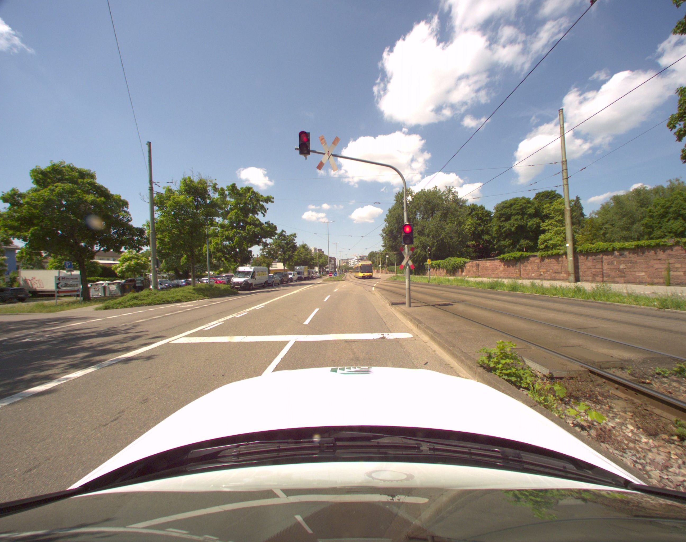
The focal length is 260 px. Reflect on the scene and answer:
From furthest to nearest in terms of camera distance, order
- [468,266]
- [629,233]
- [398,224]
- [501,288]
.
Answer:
[629,233] → [398,224] → [468,266] → [501,288]

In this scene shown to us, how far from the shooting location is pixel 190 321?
840 cm

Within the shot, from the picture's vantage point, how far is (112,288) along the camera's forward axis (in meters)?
23.2

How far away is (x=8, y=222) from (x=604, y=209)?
370 ft

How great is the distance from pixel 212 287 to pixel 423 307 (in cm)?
1969

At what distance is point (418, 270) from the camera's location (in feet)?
172

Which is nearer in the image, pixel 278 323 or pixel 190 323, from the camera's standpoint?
pixel 278 323

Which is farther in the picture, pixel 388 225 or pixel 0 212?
pixel 388 225

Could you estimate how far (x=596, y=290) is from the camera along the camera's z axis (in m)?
9.68

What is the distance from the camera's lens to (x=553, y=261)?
1812 centimetres

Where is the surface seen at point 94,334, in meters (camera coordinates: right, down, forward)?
(-6.92, 1.77, 7.02)

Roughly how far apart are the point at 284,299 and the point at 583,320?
12479mm

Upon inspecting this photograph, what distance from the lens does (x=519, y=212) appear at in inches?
2893

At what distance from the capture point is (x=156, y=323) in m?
8.49

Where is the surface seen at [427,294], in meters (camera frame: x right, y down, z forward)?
(4.46, 1.35, 14.34)

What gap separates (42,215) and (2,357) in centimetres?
1897

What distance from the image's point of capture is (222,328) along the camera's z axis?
710 cm

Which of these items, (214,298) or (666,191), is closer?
(214,298)

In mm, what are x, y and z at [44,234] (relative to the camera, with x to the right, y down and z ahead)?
(-19400, -2233, 16427)

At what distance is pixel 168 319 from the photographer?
9247 mm

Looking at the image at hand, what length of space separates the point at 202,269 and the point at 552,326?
61.3m

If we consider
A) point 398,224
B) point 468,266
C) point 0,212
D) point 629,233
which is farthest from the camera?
point 629,233

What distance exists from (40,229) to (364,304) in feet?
67.7
